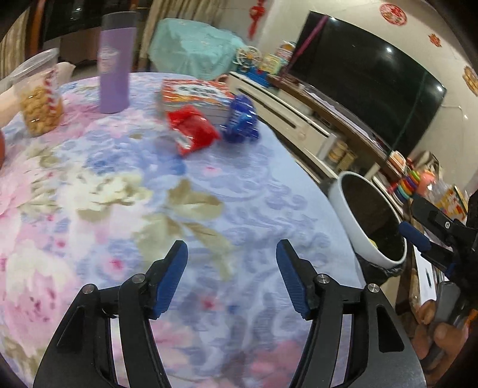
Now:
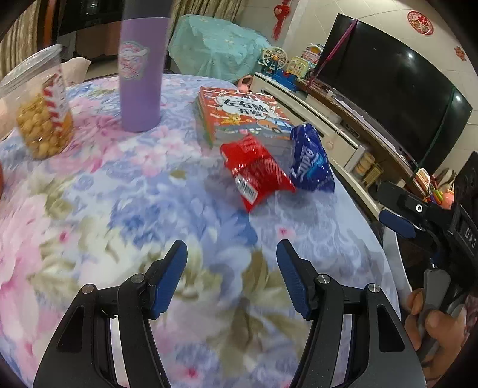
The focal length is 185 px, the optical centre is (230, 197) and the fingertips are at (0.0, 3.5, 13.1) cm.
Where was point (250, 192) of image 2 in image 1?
[185, 141]
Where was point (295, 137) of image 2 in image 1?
[231, 107]
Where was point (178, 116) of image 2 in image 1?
[143, 101]
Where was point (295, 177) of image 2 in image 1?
[225, 131]
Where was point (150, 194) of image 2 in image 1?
[114, 148]
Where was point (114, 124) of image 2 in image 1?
[94, 109]
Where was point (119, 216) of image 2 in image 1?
[90, 161]
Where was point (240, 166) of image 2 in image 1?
[176, 123]
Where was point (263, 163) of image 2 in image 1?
[193, 119]
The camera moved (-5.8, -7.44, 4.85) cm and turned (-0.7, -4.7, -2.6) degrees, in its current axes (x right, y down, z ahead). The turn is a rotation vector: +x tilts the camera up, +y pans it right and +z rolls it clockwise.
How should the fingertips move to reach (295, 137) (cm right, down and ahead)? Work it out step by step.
Match in image 1: (231, 107)
Lens distortion: too large to triangulate
Depth by eye ~ 23.4 cm
Right of the camera ~ 8.9 cm
Down from the camera ~ -8.3 cm
From the fingertips = (right, down, depth) - fingertips = (8.9, -8.3, 23.4) - (0.0, 3.5, 13.1) = (8.9, -11.8, 10.3) cm
Would closing now pinch that exact spot? no
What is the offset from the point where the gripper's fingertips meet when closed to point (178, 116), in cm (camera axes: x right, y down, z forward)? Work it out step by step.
Match in image 1: (143, 101)
Lens distortion: too large to triangulate
Depth by eye ~ 26.9 cm
Right of the camera ~ -8.3 cm
Down from the camera ~ -13.0 cm
From the fingertips = (right, down, depth) - fingertips = (-8.3, -13.0, 26.9) - (0.0, 3.5, 13.1) = (-8.3, -16.5, 13.8) cm
Would closing now pinch that exact spot? no
